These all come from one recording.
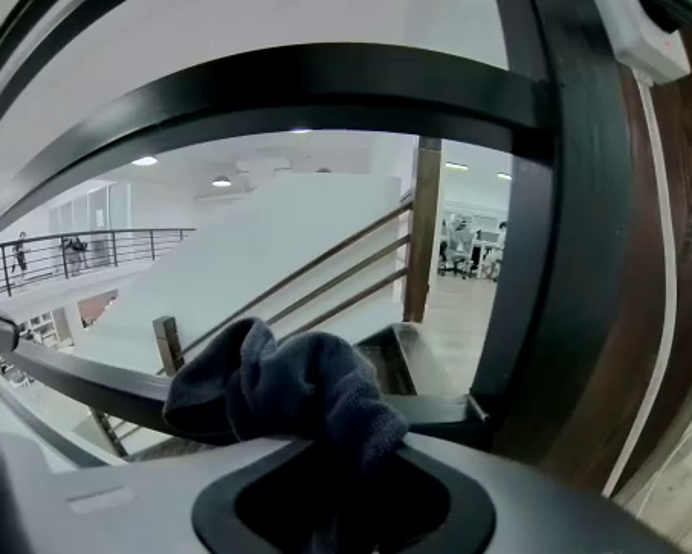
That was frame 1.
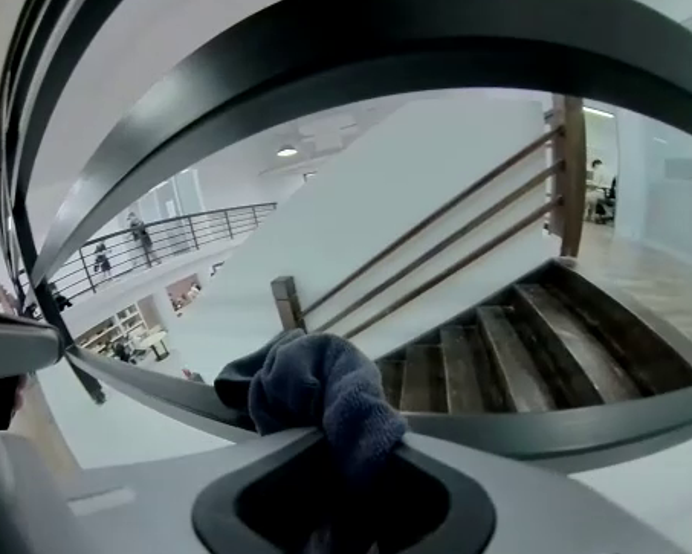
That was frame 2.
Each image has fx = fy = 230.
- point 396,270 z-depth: 1.48 m
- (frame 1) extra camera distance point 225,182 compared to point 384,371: 4.65 m
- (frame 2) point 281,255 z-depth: 1.74 m
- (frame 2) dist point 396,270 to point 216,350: 2.21 m
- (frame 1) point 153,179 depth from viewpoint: 4.91 m
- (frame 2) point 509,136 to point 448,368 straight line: 1.33 m
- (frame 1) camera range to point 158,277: 1.64 m
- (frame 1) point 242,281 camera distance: 1.59 m
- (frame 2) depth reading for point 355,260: 1.56 m
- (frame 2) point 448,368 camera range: 1.05 m
